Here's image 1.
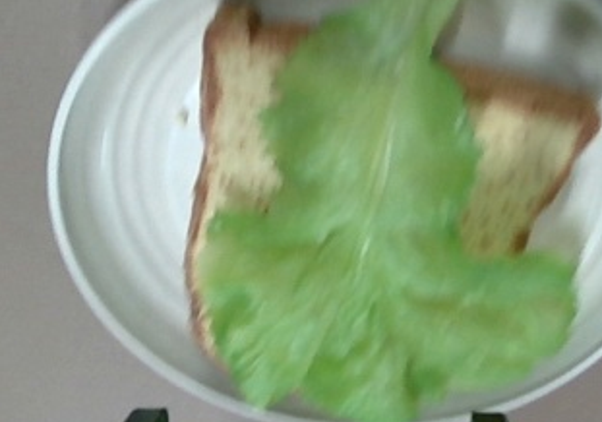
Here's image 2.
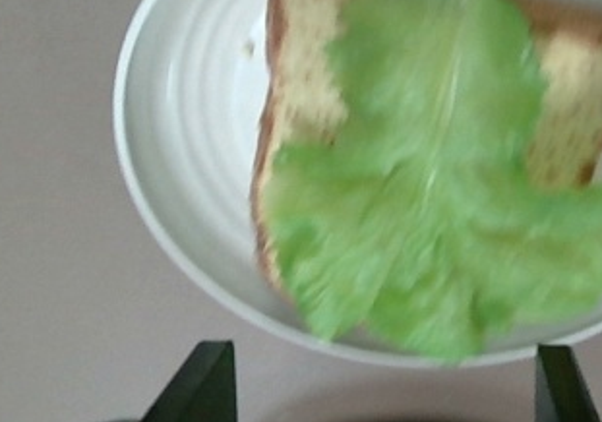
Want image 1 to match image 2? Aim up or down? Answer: down
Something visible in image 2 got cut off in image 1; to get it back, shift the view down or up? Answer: down
